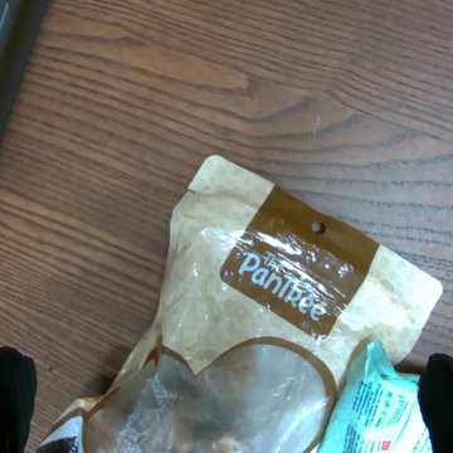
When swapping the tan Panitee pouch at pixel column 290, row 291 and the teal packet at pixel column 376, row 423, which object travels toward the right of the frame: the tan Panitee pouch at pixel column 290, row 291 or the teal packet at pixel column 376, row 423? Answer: The tan Panitee pouch
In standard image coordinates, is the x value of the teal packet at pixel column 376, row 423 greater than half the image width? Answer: Yes
